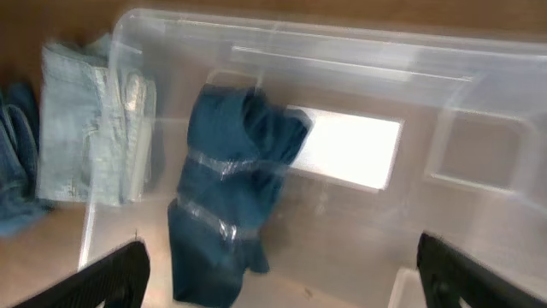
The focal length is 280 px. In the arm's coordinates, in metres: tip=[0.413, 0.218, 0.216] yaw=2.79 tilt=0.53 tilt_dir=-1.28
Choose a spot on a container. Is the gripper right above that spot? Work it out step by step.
Container: at (422, 159)
Spot straight below the gripper: (340, 182)
Gap right in the image ≈ 0.083 m
Gap up in the image ≈ 0.027 m
Image right, in the arm's axes = (cos(yaw), sin(yaw)) = (cos(2.79), sin(2.79)) = (-0.939, 0.344)
Image up, in the arm's axes = (-sin(yaw), cos(yaw)) = (-0.344, -0.939)
Move = gap right × image right + gap up × image up = 0.083 × (-0.939, 0.344) + 0.027 × (-0.344, -0.939) = (-0.087, 0.003) m
Target = tip + move = (0.413, 0.218) + (-0.087, 0.003) = (0.326, 0.221) m
Distance to move = √((-0.087)² + 0.003²) = 0.087 m
Lined up (within 0.02 m)? 0.087 ≥ 0.02, so no
